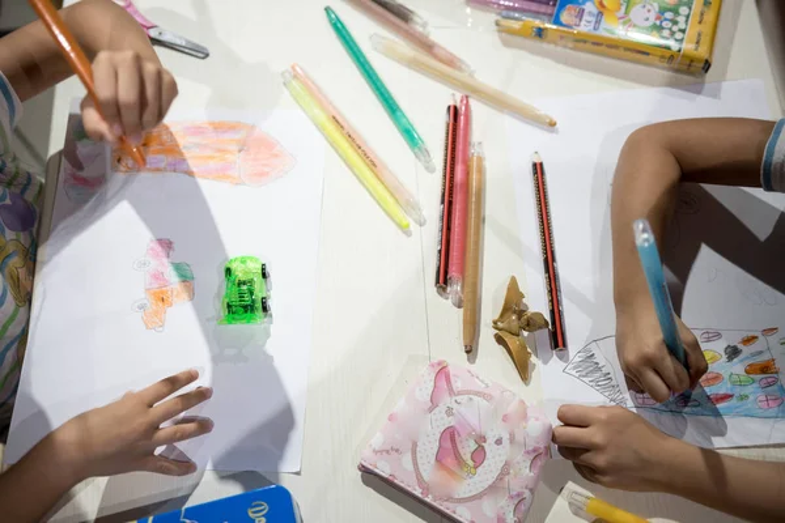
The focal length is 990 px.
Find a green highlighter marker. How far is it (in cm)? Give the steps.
Location: (381, 92)
Edges: (326, 7), (435, 171)
Size in pixels = √((435 - 326)² + (171 - 7)²) = 197 px
Real size ≈ 15.9 cm
Depth = focal length · real size / size in pixels = 990 · 15.9 / 197 = 79.9 cm
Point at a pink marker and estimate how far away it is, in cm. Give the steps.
Location: (458, 204)
Edges: (455, 306), (463, 97)
Size in pixels = √((463 - 455)² + (306 - 97)²) = 209 px
Real size ≈ 16.0 cm
Depth = focal length · real size / size in pixels = 990 · 16.0 / 209 = 75.8 cm
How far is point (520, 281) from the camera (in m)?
0.744
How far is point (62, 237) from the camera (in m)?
0.748
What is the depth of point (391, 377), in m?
0.714
